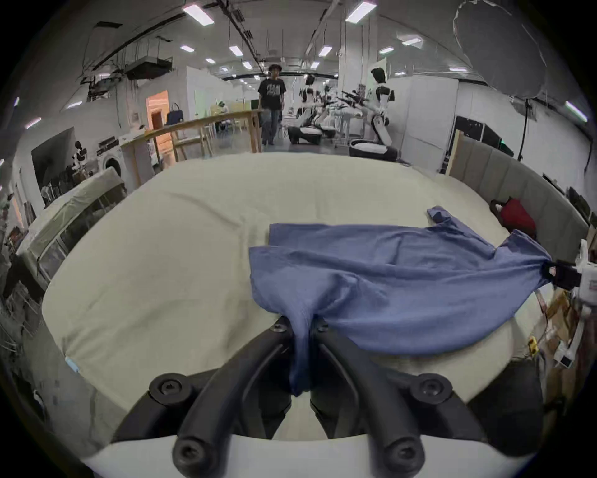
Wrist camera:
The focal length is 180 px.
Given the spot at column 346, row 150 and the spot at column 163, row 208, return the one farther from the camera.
the spot at column 346, row 150
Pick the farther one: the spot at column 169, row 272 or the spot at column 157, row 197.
Probably the spot at column 157, row 197.
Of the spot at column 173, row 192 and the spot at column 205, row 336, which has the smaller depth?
Pretty sure it's the spot at column 205, row 336.
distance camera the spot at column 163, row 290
It's roughly 23.9 cm from the lens.
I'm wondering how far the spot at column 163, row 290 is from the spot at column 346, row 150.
Around 370.9 cm.
